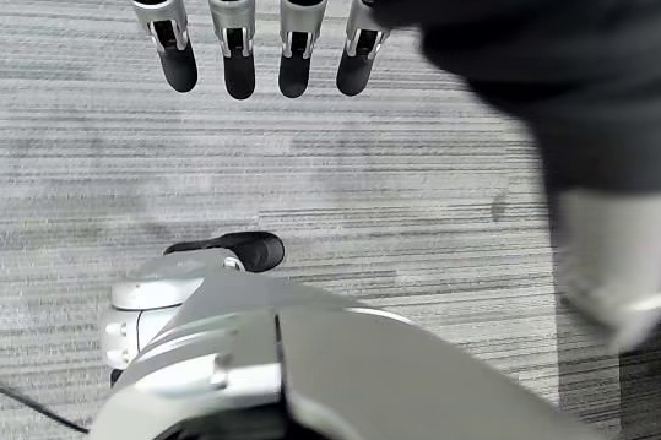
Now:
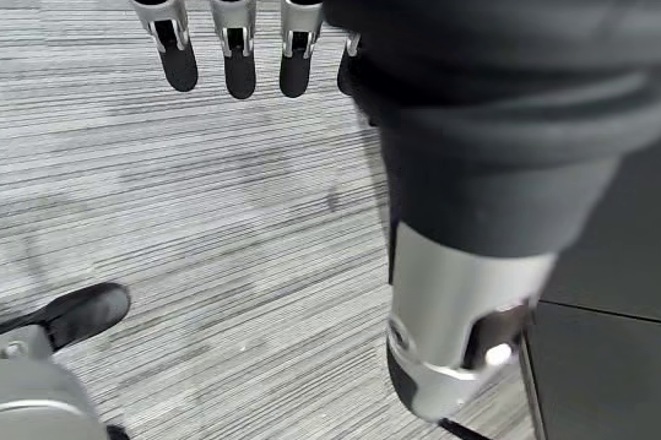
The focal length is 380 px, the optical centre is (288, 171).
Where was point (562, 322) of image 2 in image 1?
out of view
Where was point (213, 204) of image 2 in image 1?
[370, 184]
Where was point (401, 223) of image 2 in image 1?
on the gripper
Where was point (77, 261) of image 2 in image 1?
[250, 208]
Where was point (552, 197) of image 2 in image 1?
moved
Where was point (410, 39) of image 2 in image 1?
on the gripper
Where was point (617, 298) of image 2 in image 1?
out of view
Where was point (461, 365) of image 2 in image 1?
on the gripper
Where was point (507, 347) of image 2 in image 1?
moved
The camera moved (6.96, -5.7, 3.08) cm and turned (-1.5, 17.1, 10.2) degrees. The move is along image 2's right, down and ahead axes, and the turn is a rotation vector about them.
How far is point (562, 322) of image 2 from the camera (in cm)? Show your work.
In image 1: out of view, so can't triangulate
Estimated depth ≈ 55.9 cm
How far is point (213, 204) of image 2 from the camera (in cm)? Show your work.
In image 1: (370, 184)
Lens distortion: small
Without the rotation = (370, 184) rotated by (1.5, -17.1, -10.2) degrees = (256, 169)
Disparity in x = 256 - 213 = 43 px
Pixels from centre = 256 - 288 = -32 px
Depth = (focal length · move right - pixels from centre · move ahead) / disparity = (380 · 6.96 - (-32) · 3.08) / 43 = (2644.8 - (-98.56)) / 43 = 2743.36 / 43 = 63.8 cm
